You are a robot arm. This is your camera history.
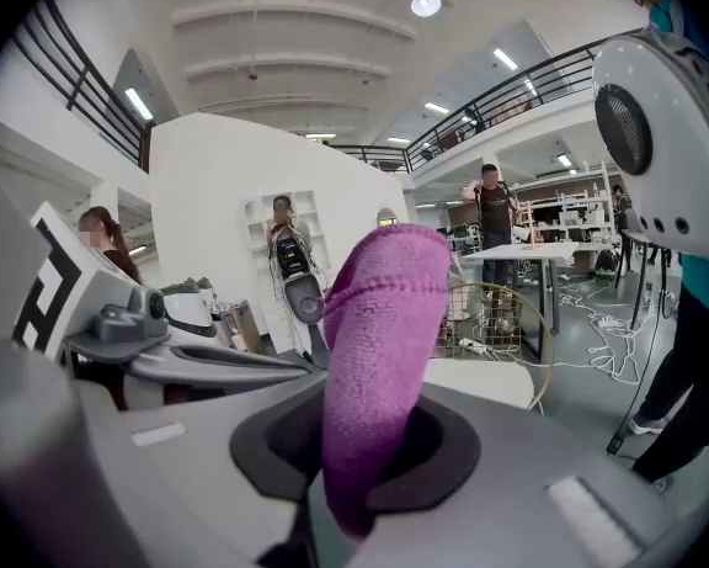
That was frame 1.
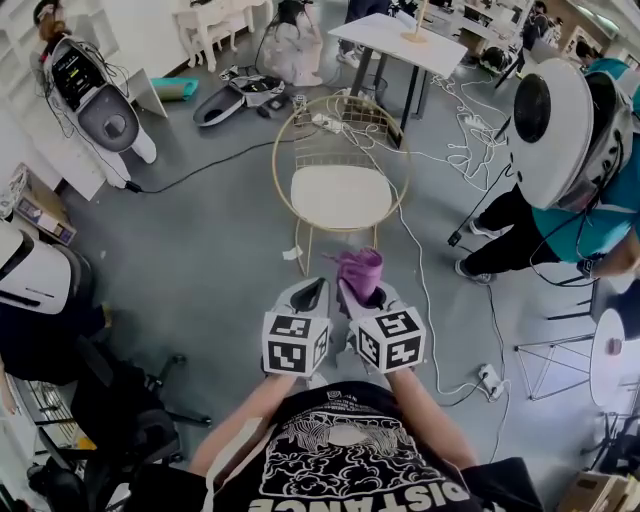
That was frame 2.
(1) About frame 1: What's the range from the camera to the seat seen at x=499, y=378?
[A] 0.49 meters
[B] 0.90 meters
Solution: [A]
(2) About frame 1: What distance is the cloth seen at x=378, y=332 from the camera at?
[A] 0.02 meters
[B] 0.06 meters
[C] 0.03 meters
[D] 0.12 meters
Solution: [B]
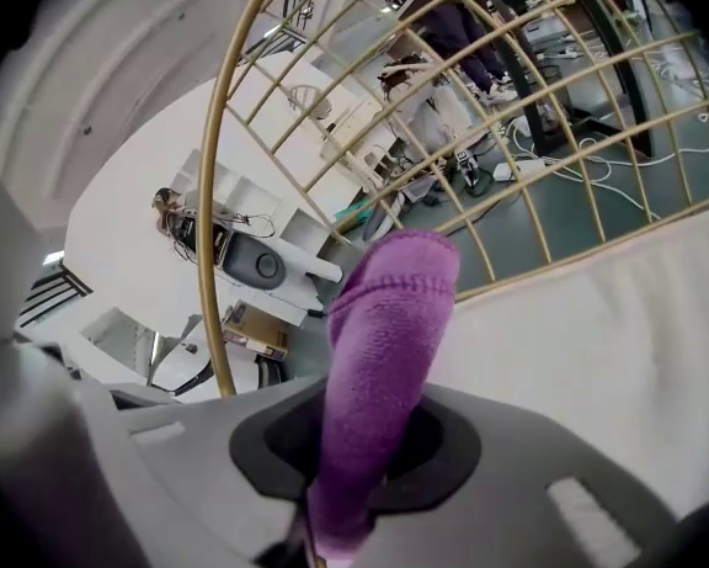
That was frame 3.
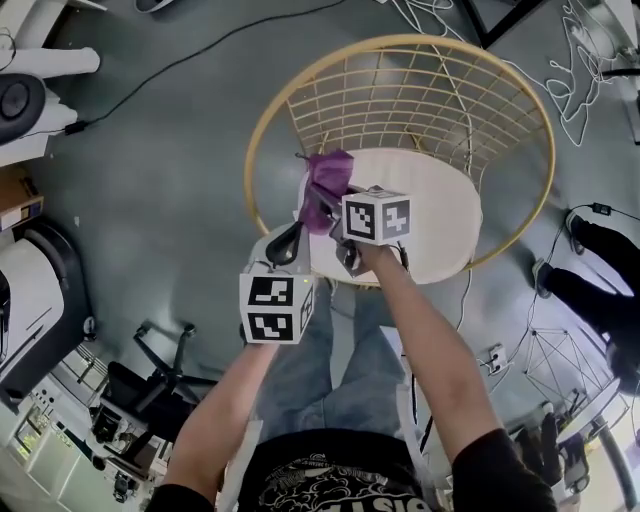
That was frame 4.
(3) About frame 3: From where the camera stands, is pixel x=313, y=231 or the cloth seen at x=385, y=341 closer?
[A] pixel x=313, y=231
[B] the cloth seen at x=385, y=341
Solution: [B]
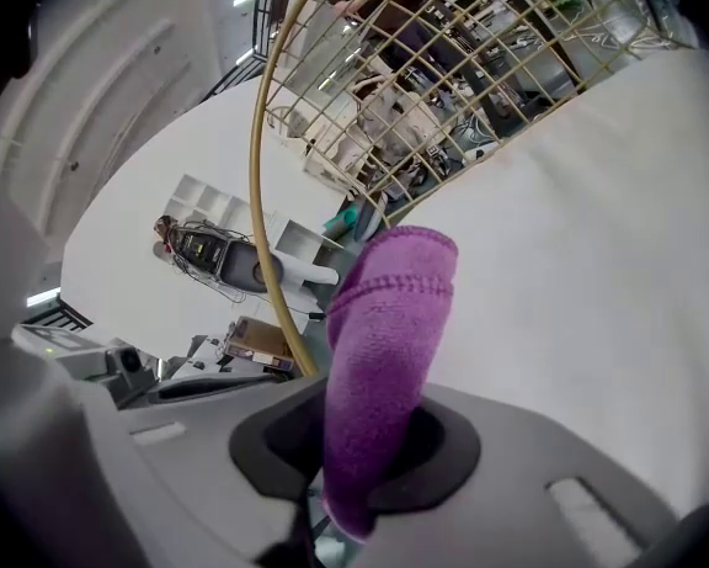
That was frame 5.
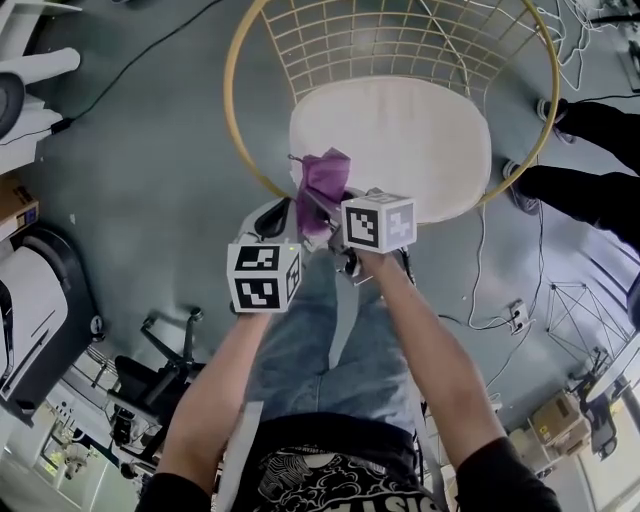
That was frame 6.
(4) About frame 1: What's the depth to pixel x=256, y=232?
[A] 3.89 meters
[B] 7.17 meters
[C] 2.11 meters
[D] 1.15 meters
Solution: [C]
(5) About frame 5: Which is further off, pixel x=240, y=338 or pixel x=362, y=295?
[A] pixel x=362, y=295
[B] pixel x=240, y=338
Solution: [B]
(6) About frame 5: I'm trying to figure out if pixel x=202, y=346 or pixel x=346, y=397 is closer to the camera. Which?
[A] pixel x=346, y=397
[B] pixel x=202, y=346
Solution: [A]
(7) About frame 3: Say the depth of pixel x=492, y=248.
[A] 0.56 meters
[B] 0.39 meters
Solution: [A]
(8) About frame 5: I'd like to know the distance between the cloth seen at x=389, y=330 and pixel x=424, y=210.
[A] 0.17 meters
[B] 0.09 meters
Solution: [A]
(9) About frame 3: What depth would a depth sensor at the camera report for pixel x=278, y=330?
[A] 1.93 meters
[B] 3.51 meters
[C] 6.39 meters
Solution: [A]
